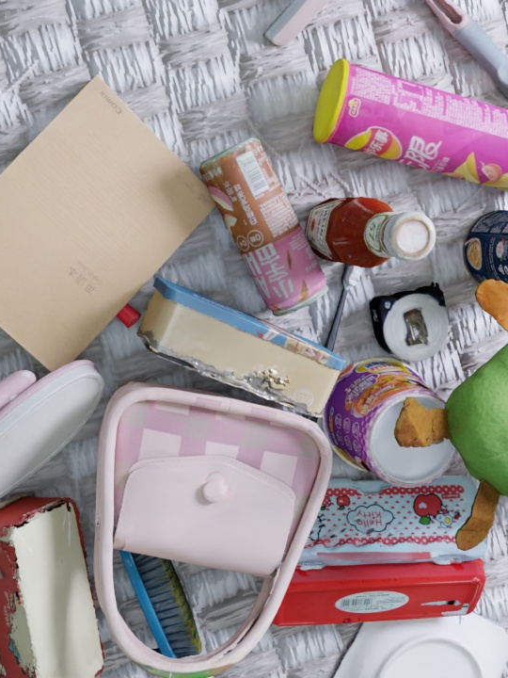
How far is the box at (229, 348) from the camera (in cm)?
73.6
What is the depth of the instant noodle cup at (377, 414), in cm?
76.9
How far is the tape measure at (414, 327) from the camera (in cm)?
79.2
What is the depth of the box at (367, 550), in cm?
80.7
